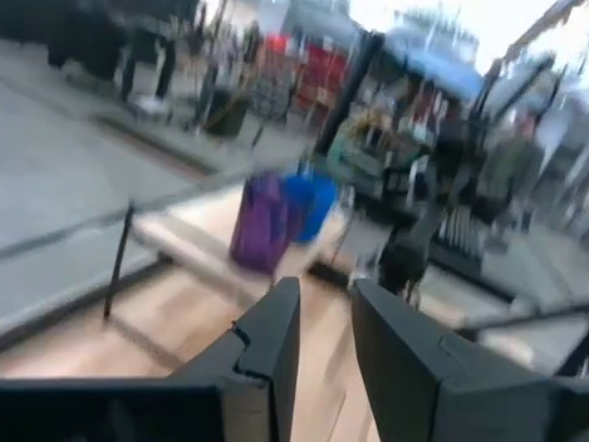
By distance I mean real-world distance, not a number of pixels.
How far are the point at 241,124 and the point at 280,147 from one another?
0.603m

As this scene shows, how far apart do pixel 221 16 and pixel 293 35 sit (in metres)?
0.890

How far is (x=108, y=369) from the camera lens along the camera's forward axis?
1.559 ft

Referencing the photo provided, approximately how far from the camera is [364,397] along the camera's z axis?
563 mm

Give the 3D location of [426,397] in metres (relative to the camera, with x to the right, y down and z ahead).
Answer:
(0.020, 0.026, 0.061)

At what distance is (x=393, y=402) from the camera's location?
74mm

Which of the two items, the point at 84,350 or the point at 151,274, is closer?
the point at 84,350

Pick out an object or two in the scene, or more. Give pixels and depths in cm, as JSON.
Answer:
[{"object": "tumbler", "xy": [259, 222], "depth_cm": 49.0}]

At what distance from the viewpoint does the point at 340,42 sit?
16.285 ft

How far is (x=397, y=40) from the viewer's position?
123.8cm

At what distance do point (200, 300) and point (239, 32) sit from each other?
4976 millimetres

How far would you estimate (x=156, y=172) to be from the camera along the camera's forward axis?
3.647m

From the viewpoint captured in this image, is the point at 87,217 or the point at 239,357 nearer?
the point at 239,357

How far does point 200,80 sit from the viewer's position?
17.001 ft

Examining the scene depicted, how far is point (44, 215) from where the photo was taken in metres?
2.454

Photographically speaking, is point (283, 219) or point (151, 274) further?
point (151, 274)

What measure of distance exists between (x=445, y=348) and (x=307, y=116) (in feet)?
17.824

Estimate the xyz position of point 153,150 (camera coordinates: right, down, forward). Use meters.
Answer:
(-1.423, -0.716, 4.097)
